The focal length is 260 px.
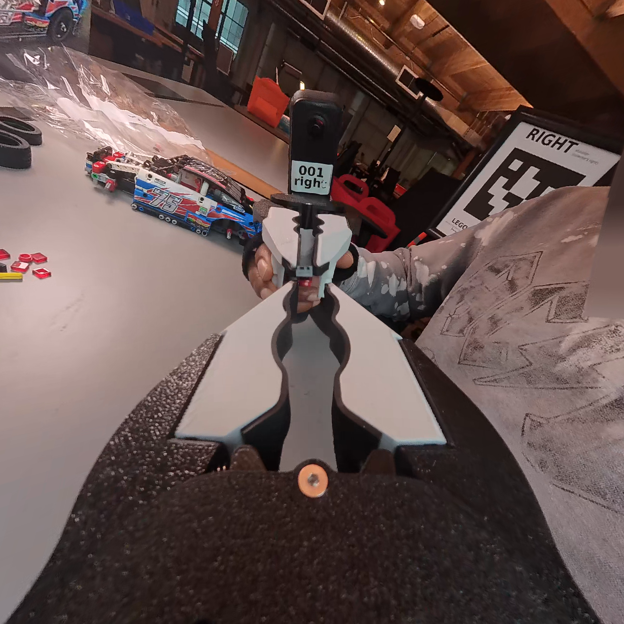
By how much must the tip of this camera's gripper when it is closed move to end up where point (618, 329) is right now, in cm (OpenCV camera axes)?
(21.5, 2.6, 3.0)

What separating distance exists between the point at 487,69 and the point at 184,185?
613.6cm

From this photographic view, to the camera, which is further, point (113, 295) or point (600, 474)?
point (113, 295)

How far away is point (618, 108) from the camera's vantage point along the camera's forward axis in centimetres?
316.6

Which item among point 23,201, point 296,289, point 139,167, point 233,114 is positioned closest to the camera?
point 296,289

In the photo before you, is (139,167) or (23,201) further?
(139,167)

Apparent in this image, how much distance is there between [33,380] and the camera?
6.31 inches

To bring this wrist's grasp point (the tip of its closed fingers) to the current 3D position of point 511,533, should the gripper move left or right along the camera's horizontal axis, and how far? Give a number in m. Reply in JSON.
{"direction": "right", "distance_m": 0.037}

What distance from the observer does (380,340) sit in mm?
94

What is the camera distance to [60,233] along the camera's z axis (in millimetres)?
254

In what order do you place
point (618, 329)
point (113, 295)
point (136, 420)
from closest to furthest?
point (136, 420) → point (618, 329) → point (113, 295)

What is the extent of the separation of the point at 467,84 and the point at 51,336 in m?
7.061

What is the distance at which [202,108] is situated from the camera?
992 mm

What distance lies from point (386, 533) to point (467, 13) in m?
4.515

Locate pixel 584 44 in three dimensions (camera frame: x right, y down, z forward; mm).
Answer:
(2930, -2874, 2811)

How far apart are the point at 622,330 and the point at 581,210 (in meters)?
0.148

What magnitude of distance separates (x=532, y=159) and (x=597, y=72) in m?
4.386

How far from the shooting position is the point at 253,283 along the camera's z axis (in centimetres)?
21.5

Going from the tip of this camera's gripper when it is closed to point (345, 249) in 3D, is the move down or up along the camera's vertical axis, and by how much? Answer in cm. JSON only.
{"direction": "up", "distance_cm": 3.0}

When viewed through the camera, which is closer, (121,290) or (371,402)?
(371,402)

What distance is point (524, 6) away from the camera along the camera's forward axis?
8.917 feet

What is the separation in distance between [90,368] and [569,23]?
16.045ft

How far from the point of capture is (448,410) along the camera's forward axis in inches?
2.75

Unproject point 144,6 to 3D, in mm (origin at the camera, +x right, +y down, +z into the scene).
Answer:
(-2078, -3791, 3247)

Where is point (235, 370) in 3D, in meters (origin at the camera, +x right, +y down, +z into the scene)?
(-0.024, 0.018, 0.081)

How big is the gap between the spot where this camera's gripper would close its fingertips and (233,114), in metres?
1.558

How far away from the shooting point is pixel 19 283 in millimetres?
199
